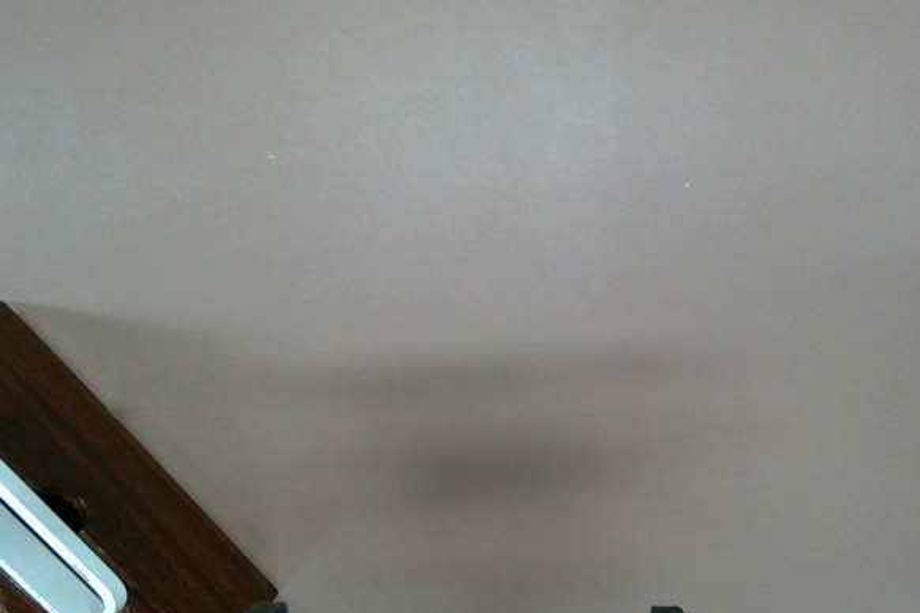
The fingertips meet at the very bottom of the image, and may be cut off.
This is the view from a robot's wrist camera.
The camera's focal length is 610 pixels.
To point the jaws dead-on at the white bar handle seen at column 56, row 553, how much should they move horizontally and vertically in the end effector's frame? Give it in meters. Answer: To center the white bar handle seen at column 56, row 553 on the tool axis, the gripper moves 0.290 m left and 0.098 m down.
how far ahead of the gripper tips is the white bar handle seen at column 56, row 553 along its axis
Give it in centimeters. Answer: The fingertips would come level with the white bar handle seen at column 56, row 553 after a forward move of 23.2 cm.
